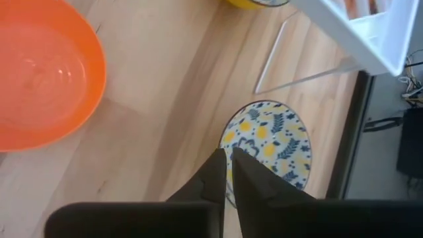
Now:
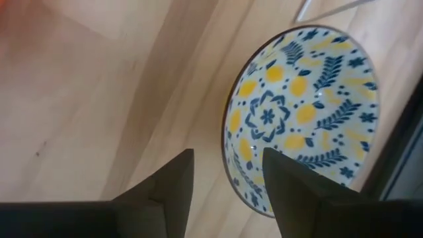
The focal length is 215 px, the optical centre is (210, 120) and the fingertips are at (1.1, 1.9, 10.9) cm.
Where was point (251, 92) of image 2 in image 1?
[232, 138]
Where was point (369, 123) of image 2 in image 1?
[307, 152]
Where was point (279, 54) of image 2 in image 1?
[246, 115]
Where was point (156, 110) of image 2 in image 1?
[173, 153]
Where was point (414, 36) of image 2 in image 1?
[335, 92]
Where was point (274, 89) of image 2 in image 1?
[246, 135]
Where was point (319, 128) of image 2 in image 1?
[279, 158]
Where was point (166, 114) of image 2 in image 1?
[179, 154]
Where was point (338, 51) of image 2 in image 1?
[278, 111]
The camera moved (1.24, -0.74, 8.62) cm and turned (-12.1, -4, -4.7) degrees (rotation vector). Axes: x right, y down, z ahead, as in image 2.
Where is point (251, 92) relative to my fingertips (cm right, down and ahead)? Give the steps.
Match in image 1: (232, 138)
Lens distortion: small
Corrected for the turn = (232, 138) rotated by (12.1, 4, 4.7) degrees = (248, 95)
Shift in x = 248 - 251 = -3 px, too small to triangulate
Depth by eye ≈ 15.8 cm
Right of the camera = (x - centre x) · depth / focal length = (251 - 210) · 15.8 / 215 = 3.0 cm
Down from the camera = (y - centre y) · depth / focal length = (92 - 120) · 15.8 / 215 = -2.1 cm
Offset = (right, down, depth) - fingertips = (3.0, -2.1, 15.8) - (1.1, 1.9, 10.9) = (1.9, -4.0, 4.9) cm
Between the fingers? no
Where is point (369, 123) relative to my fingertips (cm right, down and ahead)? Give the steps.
Match in image 1: (307, 152)
Lens distortion: small
Corrected for the turn = (307, 152) rotated by (12.1, 4, 4.7) degrees = (323, 115)
Shift in x = 323 - 369 = -46 px
Pixels from centre = 323 - 210 = 113 px
Depth = (focal length · move right - pixels from centre · move ahead) / shift = (215 · 1.24 - 113 · 8.62) / (-46) = (266.6 - 974.06) / (-46) = -707.46 / (-46) = 15.4 cm
Right of the camera ≈ 11.6 cm
Down from the camera ≈ 0.2 cm
Offset = (right, down, depth) - fingertips = (11.6, 0.2, 15.4) - (1.1, 1.9, 10.9) = (10.5, -1.7, 4.5) cm
Between the fingers? no
